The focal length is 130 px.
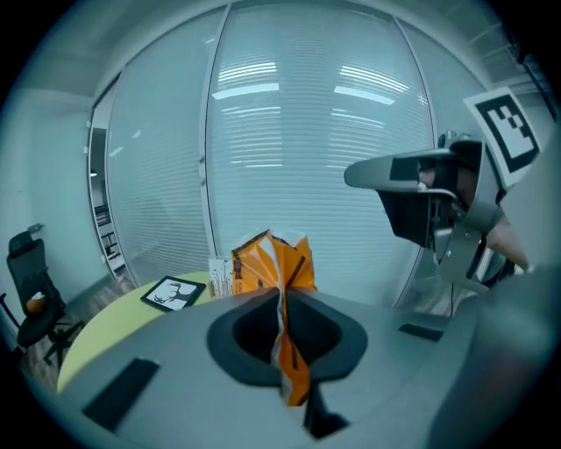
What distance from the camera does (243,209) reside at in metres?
0.539

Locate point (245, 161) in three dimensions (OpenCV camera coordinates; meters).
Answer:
(-0.140, -0.239, 0.479)

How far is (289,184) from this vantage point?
50.1 cm

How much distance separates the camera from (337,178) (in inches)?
18.98

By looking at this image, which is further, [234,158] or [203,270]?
[203,270]

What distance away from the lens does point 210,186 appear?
20.05 inches

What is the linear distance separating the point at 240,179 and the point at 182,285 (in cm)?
46.7

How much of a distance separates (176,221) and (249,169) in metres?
0.446

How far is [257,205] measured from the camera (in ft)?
1.748

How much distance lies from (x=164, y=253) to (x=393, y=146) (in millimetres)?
1286

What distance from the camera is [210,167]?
486 millimetres

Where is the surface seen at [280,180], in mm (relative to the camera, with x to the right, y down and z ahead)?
(-7, -166, 497)

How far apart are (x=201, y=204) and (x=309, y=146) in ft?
1.668

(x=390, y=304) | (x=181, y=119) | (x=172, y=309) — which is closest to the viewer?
(x=172, y=309)

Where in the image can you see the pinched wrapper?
[279, 272]

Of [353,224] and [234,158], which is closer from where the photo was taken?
[234,158]

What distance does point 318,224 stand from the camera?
1.784 ft

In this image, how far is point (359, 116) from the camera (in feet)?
1.300
